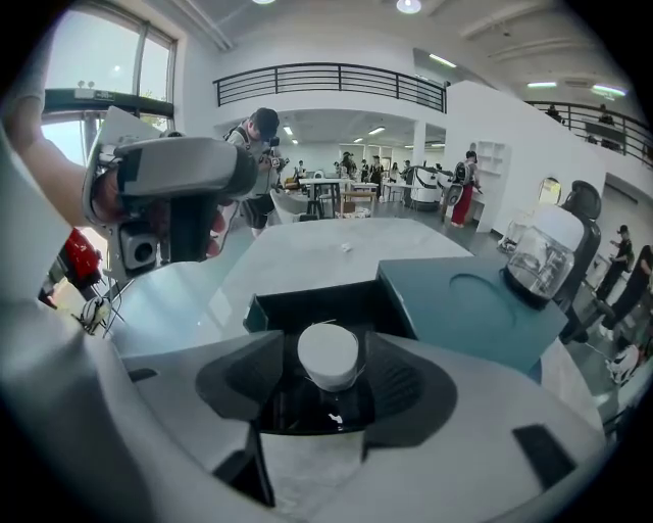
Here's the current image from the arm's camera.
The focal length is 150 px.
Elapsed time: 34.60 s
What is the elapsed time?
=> 34.60 s
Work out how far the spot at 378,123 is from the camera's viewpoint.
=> around 3.18 meters
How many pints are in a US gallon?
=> There are 8 US pints in a US gallon.
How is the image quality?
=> Slightly soft, with fisheye distortion and dark corners.
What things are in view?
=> A gripper, a white round-topped object, a dark box, a clear jar, a white table, a handheld device, railings and several people.
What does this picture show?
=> A fisheye view from a gripper holding or reaching for a white-topped object by an open dark box on a white table, with people in a large bright room behind.
